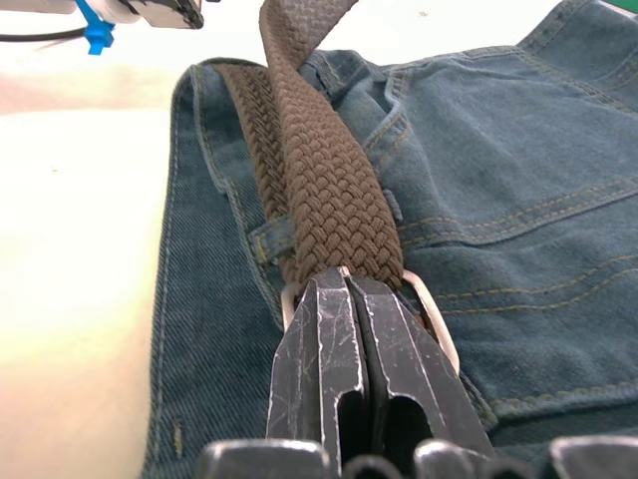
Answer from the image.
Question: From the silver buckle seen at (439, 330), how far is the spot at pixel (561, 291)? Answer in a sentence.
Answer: The distance is about 2.1 inches.

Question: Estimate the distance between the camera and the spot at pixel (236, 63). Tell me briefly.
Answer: 6.8 inches.

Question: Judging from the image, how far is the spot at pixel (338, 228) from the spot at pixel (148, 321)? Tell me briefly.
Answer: About 2.6 inches apart.

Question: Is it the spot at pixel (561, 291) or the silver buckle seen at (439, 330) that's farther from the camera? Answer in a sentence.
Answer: It would be the spot at pixel (561, 291).

